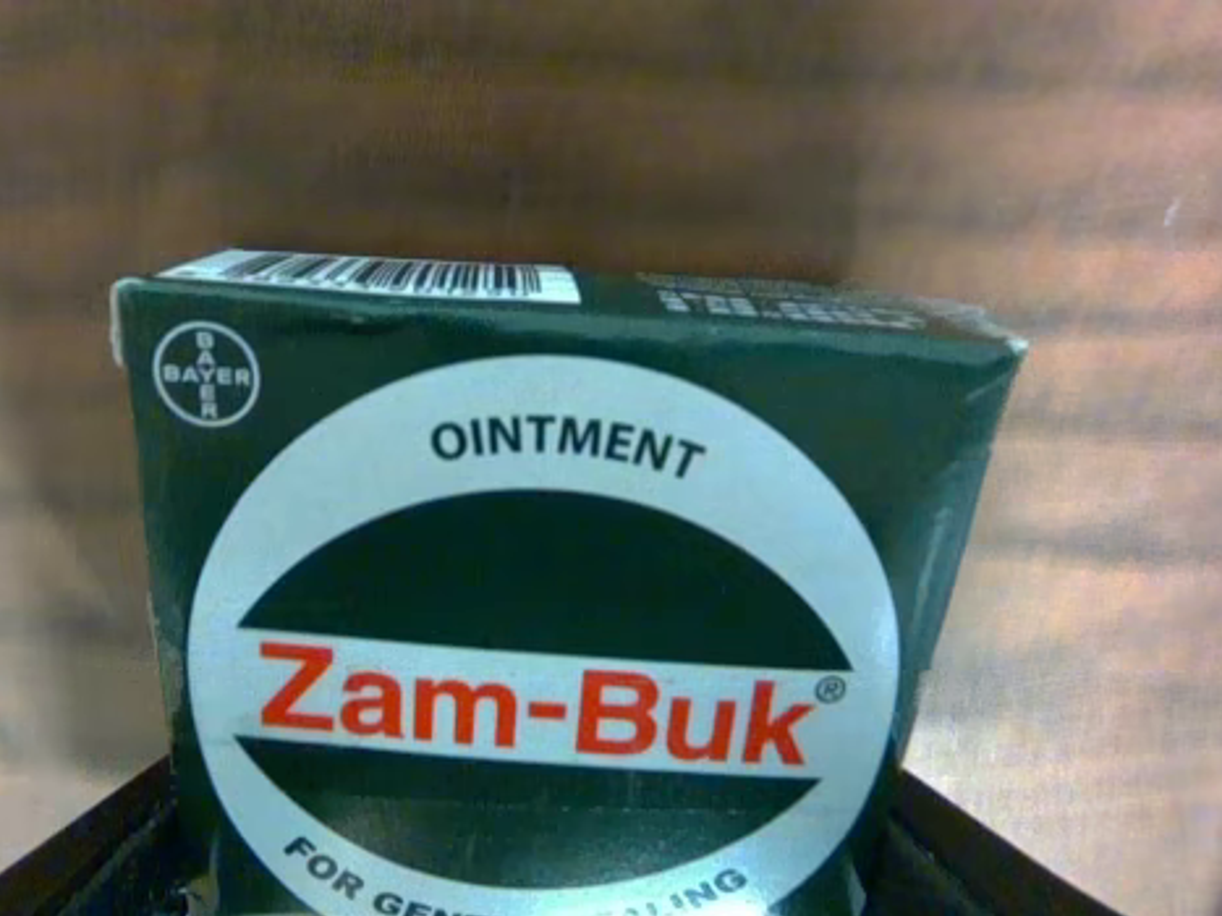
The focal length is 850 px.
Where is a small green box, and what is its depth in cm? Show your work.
Location: (561, 501)
Edge pixels: (153, 595), (948, 595)
Size in pixels = 948 - 153 = 795 px
Actual size ≈ 6.0 cm
Distance = focal length * actual size / size in pixels = 850 * 6.0 / 795 = 6.4 cm
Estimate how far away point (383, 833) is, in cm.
6.9
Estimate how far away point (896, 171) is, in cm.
8.7
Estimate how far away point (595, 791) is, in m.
0.068
